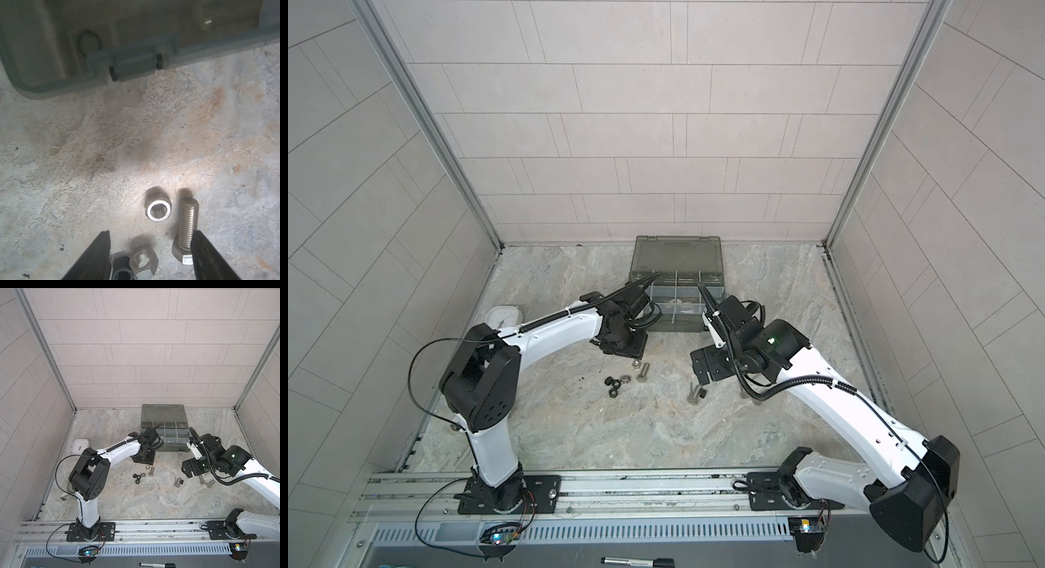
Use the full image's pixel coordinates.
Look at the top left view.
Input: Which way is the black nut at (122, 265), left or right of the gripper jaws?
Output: The side of the gripper that the black nut at (122, 265) is on is the left.
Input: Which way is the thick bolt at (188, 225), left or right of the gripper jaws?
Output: The side of the gripper that the thick bolt at (188, 225) is on is the right.
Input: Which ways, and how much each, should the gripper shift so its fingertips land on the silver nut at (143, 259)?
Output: In the tool frame, the silver nut at (143, 259) is offset from the fingertips by 0.6 cm to the left, 7.5 cm down and 3.2 cm forward.
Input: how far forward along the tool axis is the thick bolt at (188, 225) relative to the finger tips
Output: Only counting the approach direction, the thick bolt at (188, 225) is forward of the fingertip plane by 3.6 cm.
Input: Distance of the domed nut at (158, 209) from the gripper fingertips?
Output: The domed nut at (158, 209) is located 5.0 cm from the end effector's fingertips.
